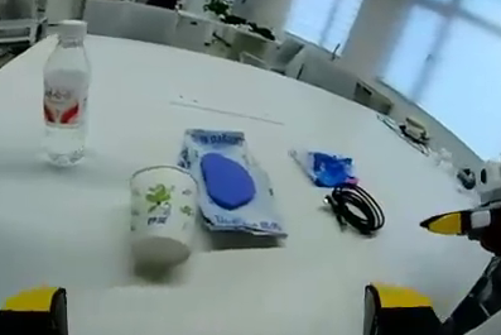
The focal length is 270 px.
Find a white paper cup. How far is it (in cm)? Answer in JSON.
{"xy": [162, 218], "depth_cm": 22.0}
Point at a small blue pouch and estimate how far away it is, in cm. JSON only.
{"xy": [324, 168], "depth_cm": 50.0}
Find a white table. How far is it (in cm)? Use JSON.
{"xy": [183, 302], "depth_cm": 21.9}
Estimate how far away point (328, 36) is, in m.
3.112
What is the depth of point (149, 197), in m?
0.235
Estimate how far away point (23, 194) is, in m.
0.245
